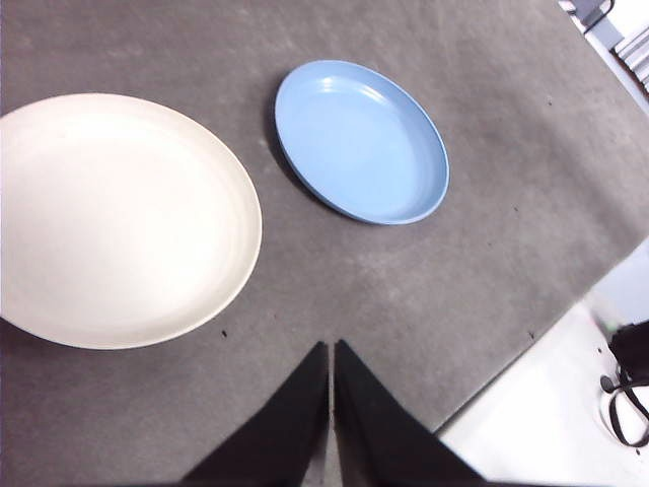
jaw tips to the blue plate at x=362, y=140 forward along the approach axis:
39.8 centimetres
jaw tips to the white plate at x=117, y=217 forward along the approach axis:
22.5 centimetres
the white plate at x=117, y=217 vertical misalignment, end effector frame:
3.1 centimetres down
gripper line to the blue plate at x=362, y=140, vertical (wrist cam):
0.2 centimetres up
